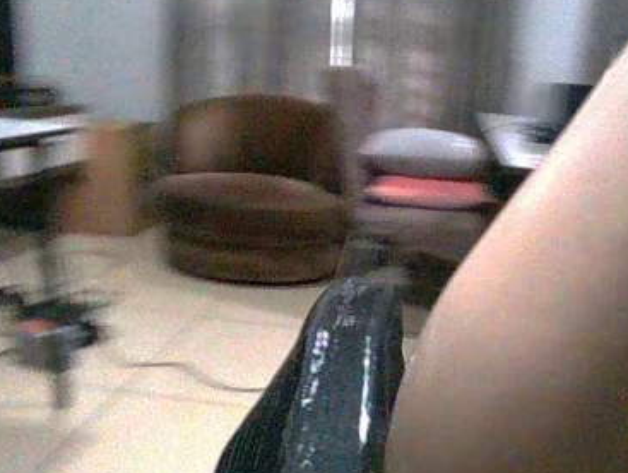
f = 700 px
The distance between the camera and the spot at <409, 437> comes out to 5.9 cm.
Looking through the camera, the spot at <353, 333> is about 7.3 cm away.
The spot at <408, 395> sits 6.1 cm from the camera.
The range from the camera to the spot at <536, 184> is 6.7 cm.
